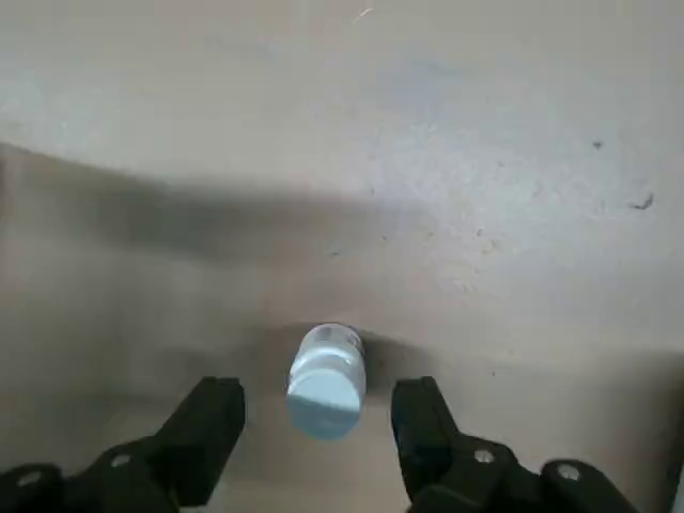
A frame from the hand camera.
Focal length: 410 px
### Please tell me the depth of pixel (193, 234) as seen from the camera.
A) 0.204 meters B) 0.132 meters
A

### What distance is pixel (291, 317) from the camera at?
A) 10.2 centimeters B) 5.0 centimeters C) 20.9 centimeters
C

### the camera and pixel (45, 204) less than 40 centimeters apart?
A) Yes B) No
A

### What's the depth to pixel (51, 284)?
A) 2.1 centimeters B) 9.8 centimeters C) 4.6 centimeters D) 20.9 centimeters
D

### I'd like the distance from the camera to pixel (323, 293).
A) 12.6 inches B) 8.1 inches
B

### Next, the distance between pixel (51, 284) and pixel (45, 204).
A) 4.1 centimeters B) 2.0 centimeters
A

